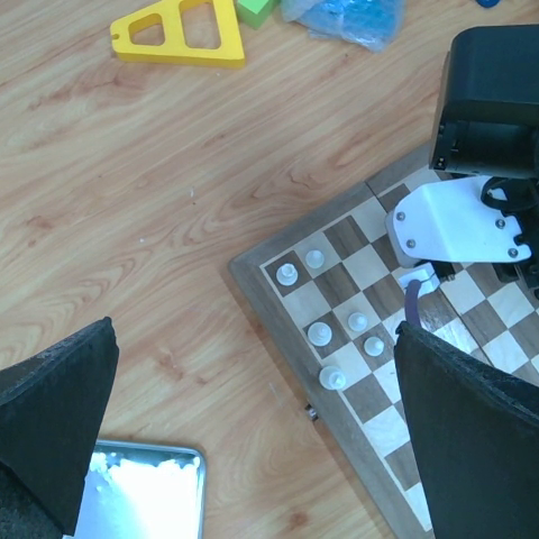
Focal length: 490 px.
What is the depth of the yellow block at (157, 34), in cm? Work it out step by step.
True size: about 12.5 cm
Edges: (111, 34), (239, 34)
Apparent size = 239 - 111 = 128 px
Distance = focal length * true size / apparent size = 490 * 12.5 / 128 = 47.9 cm
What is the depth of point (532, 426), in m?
0.076
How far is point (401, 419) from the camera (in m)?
0.395
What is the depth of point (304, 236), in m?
0.425
